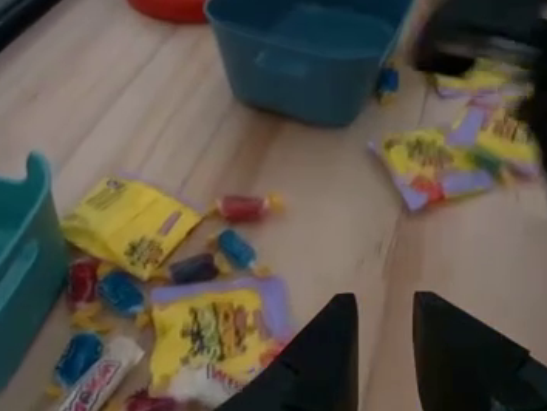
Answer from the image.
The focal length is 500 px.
Estimate the distance from the camera to the yellow packet at (129, 224).
Answer: 0.335 meters.
For my lab report, what is the width of the yellow packet at (129, 224)?
Answer: 0.074 meters.
